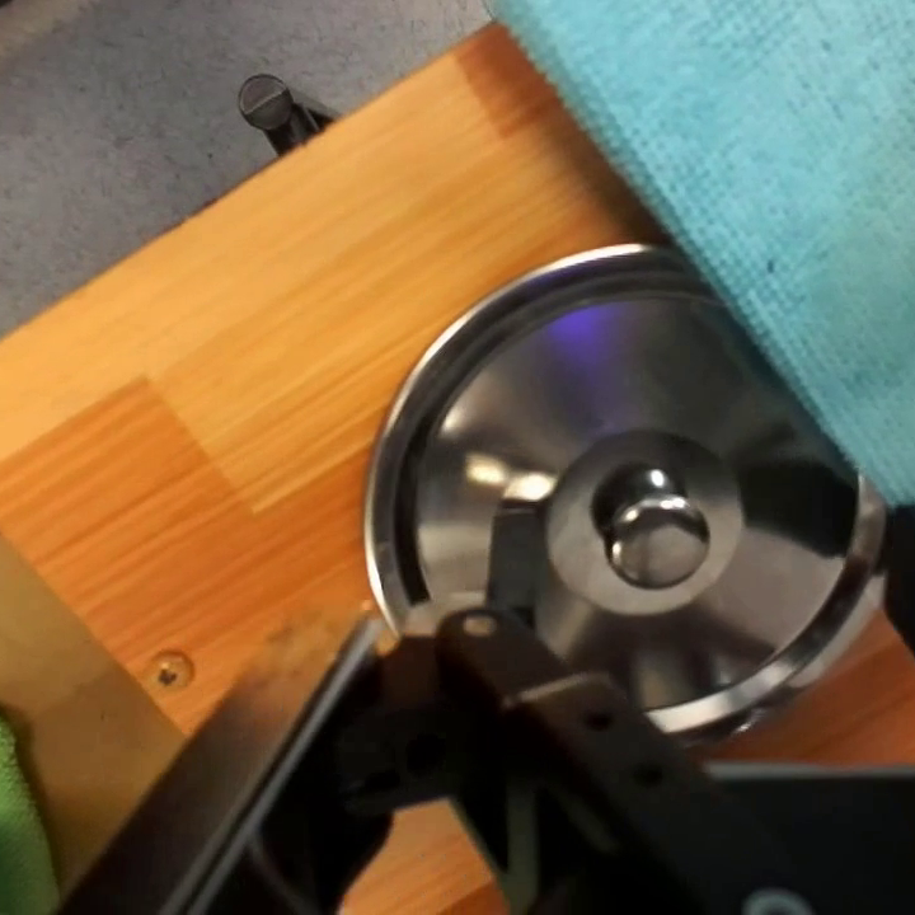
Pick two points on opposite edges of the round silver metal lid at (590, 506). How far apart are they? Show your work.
Real span ≈ 9.4 cm
Opposite edges: (447, 331), (759, 712)
Apparent span = √((759 − 447)² + (712 − 331)²) = 492 px
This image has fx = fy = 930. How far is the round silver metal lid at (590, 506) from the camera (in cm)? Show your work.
Distance from the camera = focal length × real span ÷ apparent span = 930 × 9.4 ÷ 492 = 17.8 cm
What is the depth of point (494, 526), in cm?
16.2
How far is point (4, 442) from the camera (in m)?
0.156
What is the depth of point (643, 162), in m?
0.139
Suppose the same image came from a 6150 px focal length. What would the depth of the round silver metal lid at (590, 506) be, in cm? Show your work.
Distance from the camera = focal length × real span ÷ apparent span = 6150 × 9.4 ÷ 492 = 117.5 cm
